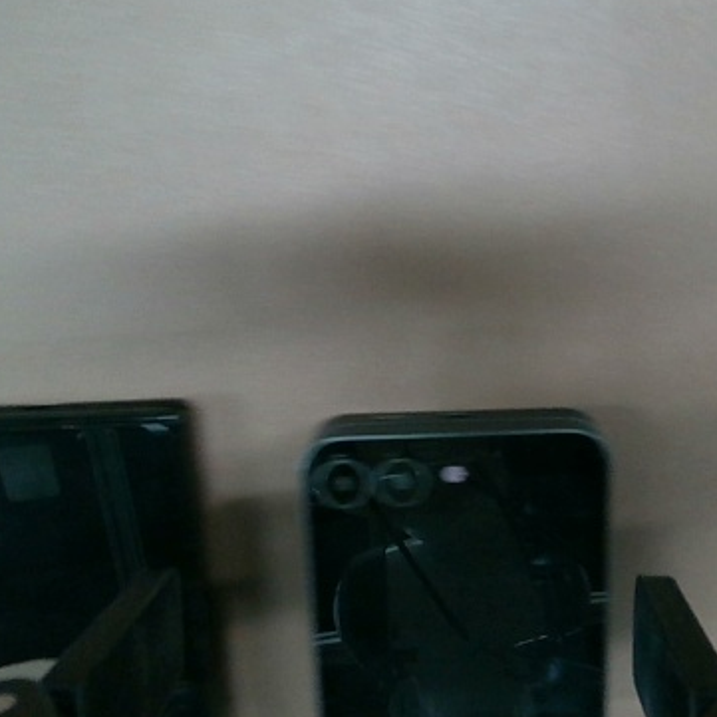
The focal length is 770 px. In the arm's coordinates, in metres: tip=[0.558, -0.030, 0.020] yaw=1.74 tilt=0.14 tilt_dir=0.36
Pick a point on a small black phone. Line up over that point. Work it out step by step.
Small black phone: at (457, 521)
Where the gripper would land: (410, 567)
Gap right in the image ≈ 0.011 m
Gap up in the image ≈ 0.010 m
Image right, in the arm's axes = (cos(yaw), sin(yaw)) = (cos(1.74), sin(1.74)) = (-0.168, 0.986)
Image up, in the arm's axes = (-sin(yaw), cos(yaw)) = (-0.986, -0.168)
Move = gap right × image right + gap up × image up = 0.011 × (-0.168, 0.986) + 0.010 × (-0.986, -0.168) = (-0.012, 0.009) m
Goal = tip + move = (0.558, -0.030) + (-0.012, 0.009) = (0.546, -0.021) m
Length of the move = √((-0.012)² + 0.009²) = 0.015 m
Lined up already (within 0.02 m)? 0.015 < 0.02, so yes
